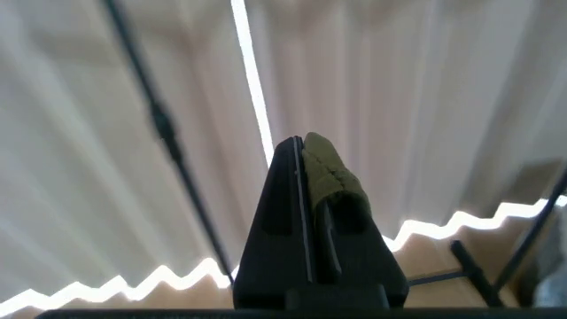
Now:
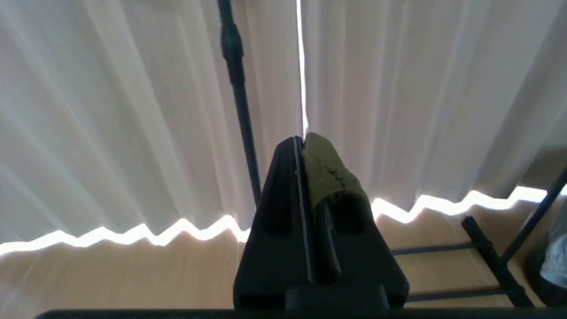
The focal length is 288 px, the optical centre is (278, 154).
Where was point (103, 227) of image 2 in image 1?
[77, 282]
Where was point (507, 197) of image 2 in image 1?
[492, 216]
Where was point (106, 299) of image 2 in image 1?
out of view
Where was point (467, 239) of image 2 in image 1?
[457, 266]
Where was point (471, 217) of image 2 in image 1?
[459, 241]
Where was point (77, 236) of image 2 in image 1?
[49, 294]
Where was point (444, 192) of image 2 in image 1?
[429, 216]
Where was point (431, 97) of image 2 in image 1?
[401, 130]
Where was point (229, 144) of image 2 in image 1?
hidden
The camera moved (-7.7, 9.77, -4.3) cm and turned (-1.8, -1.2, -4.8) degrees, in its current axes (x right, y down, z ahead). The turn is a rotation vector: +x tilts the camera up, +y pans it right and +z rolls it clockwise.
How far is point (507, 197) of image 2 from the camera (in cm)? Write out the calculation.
In image 1: (492, 216)
Lens distortion: too large to triangulate
Depth ≈ 106.4 cm
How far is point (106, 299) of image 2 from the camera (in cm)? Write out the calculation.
In image 1: out of view, so can't triangulate
Depth ≈ 98.2 cm
